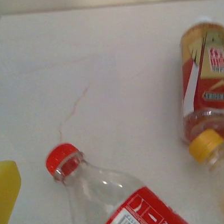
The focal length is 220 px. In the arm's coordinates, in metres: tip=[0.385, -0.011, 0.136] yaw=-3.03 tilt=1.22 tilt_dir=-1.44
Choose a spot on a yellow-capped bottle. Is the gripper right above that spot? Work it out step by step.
Yellow-capped bottle: pixel (208, 146)
Going straight down, the gripper lands at: (136, 214)
Error right in the image: about 0.059 m
Error up in the image: about 0.053 m
Image right, in the arm's axes = (cos(yaw), sin(yaw)) = (cos(-3.03), sin(-3.03)) = (-0.994, -0.111)
Image up, in the arm's axes = (-sin(yaw), cos(yaw)) = (0.111, -0.994)
Move = error right * image right + error up * image up = 0.059 * (-0.994, -0.111) + 0.053 * (0.111, -0.994) = (-0.053, -0.059) m
Goal = tip + move = (0.385, -0.011) + (-0.053, -0.059) = (0.332, -0.070) m
Length of the move = sqrt((-0.053)^2 + (-0.059)^2) = 0.079 m
Lined up (within 0.02 m)? 0.079 >= 0.02, so no
